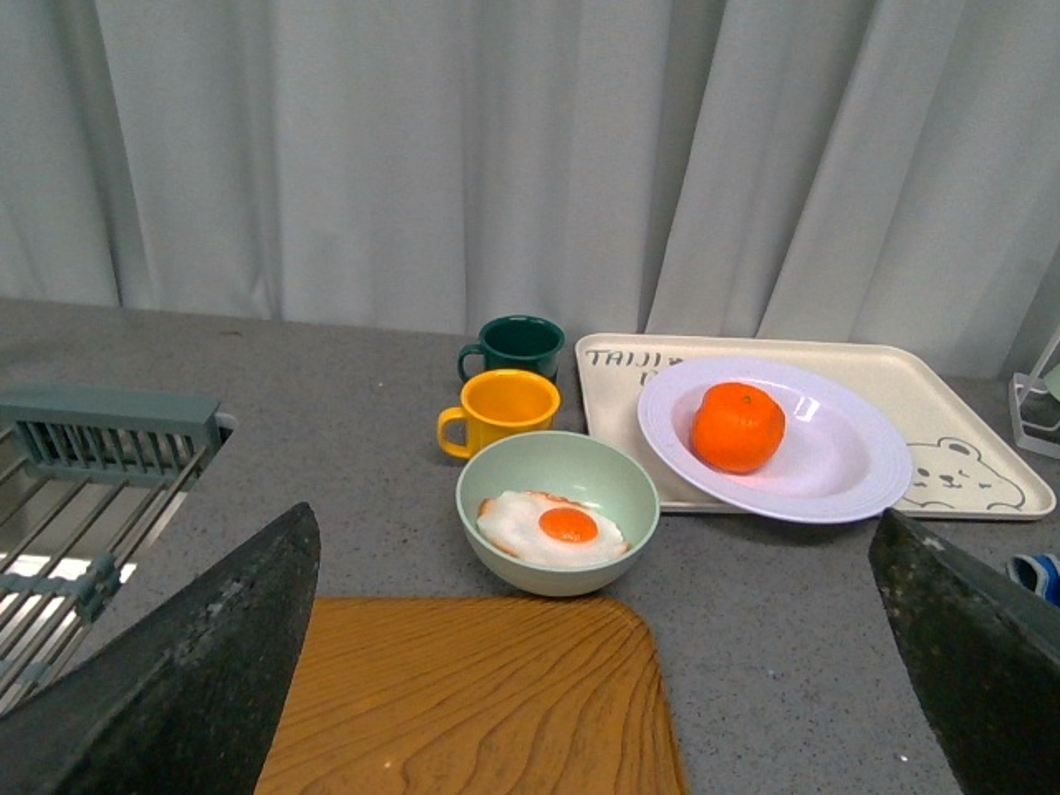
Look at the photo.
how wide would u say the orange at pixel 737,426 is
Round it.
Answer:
about 7cm
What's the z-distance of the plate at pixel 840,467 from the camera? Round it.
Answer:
about 57cm
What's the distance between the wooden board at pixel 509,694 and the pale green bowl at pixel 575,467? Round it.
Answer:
about 18cm
